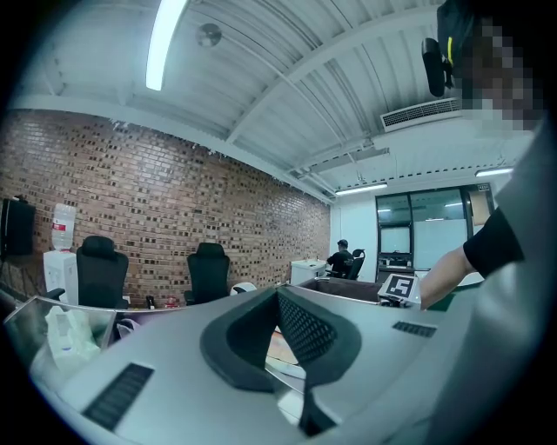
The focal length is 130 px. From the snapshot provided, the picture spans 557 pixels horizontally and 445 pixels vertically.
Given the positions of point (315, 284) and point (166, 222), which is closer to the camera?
point (315, 284)

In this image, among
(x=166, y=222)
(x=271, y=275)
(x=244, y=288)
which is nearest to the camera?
(x=166, y=222)

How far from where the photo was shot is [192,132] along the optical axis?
166.2 centimetres

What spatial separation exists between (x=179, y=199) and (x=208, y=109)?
1.495 meters

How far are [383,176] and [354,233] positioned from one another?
192.5cm

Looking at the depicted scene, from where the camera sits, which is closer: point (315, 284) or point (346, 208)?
point (315, 284)

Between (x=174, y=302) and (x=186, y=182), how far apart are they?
1.728m

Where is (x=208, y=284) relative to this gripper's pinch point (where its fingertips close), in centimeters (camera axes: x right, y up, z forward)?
(-94.4, -80.5, 136.3)

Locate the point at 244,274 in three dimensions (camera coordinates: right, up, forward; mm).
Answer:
(-628, -961, 2124)

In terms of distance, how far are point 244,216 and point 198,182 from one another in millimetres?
927

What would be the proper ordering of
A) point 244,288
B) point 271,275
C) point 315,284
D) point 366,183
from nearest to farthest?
point 315,284
point 244,288
point 271,275
point 366,183

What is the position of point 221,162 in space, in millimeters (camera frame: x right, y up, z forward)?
(-997, 956, 2009)

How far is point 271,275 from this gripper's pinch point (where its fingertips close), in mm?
2682

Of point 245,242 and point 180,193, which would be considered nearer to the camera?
point 180,193

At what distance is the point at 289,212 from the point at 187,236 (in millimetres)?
2139

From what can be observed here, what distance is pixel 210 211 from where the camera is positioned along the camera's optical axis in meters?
1.835

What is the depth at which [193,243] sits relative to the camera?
1629 millimetres

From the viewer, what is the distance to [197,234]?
1.676 metres

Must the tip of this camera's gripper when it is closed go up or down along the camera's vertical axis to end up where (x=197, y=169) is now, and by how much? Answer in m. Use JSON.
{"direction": "up", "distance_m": 0.806}

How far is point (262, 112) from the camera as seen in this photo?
168.4 centimetres

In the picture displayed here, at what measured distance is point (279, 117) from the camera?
1784 mm

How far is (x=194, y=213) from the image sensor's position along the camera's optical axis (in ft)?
5.497

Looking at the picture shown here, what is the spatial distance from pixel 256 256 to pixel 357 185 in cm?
365.2

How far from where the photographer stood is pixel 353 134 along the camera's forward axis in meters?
1.916

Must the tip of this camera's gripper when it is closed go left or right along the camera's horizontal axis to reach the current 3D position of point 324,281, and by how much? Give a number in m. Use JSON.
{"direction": "right", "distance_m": 0.257}

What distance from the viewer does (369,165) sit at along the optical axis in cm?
268.8

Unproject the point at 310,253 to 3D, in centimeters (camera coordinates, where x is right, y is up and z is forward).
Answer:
(83.6, -96.1, 352.6)
